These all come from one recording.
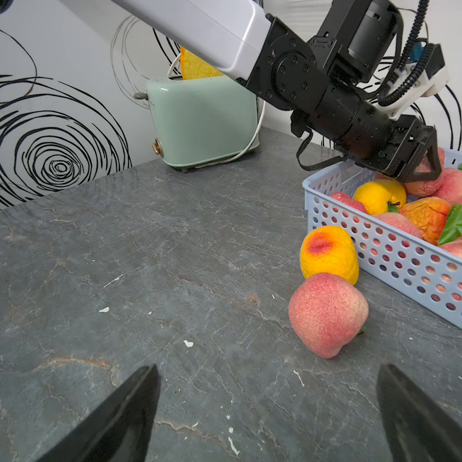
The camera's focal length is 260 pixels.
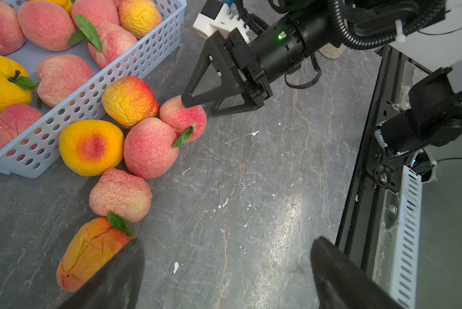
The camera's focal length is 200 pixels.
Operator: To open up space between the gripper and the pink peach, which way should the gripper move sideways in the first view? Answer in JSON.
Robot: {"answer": "left"}
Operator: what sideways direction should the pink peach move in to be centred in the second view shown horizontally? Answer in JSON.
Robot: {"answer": "right"}
